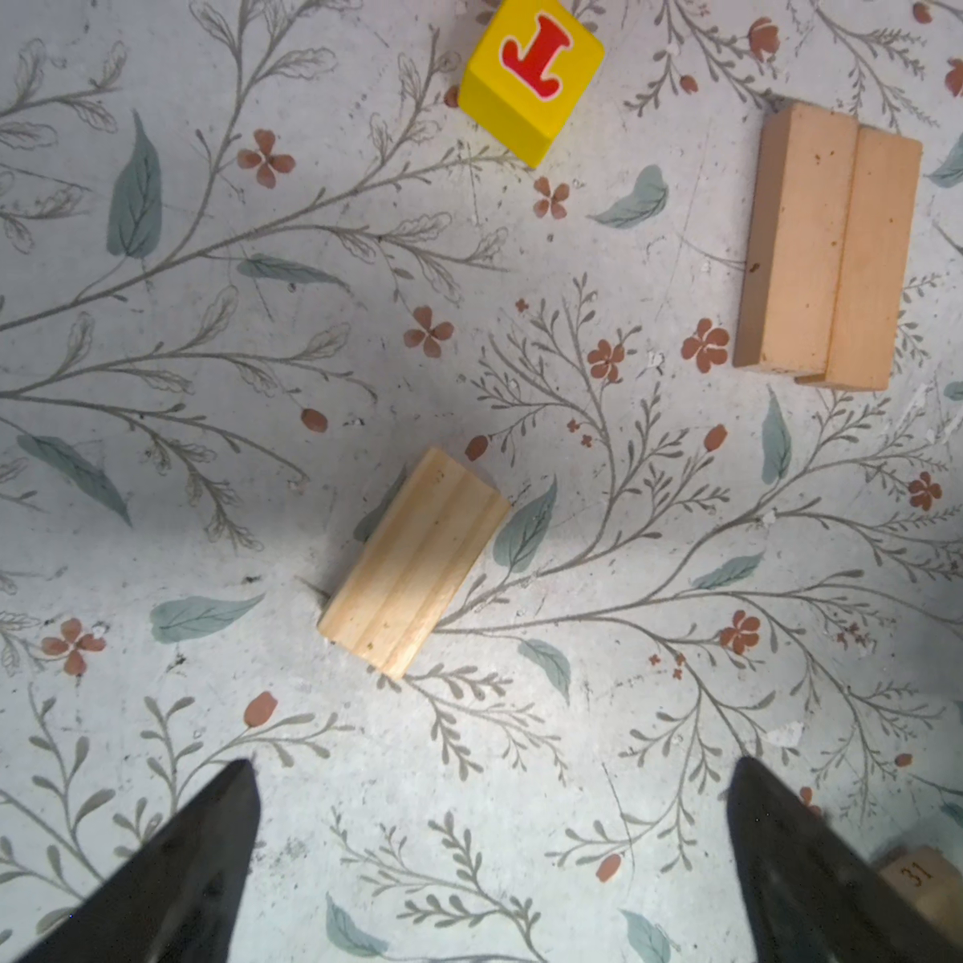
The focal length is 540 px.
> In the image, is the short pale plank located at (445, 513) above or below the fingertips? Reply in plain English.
The short pale plank located at (445, 513) appears above the fingertips in the image.
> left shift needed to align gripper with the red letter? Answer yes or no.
no
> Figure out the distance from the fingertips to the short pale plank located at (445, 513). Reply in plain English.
It's 3.1 in.
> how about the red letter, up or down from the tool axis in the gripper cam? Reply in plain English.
The gripper should go up.
